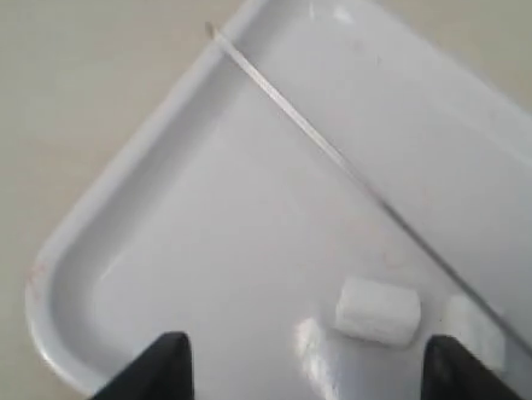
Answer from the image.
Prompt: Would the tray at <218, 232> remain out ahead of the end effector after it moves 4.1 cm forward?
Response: Yep.

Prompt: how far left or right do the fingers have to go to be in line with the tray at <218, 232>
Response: Left: 3.2 cm.

